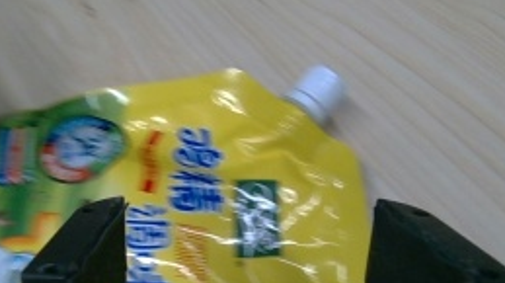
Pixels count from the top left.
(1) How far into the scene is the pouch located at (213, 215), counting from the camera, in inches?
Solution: Around 6.9 inches
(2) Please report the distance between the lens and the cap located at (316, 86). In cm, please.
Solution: Around 20.5 centimetres
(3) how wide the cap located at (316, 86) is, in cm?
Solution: Around 2.3 centimetres
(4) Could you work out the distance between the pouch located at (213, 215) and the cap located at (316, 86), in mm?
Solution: Around 85 millimetres
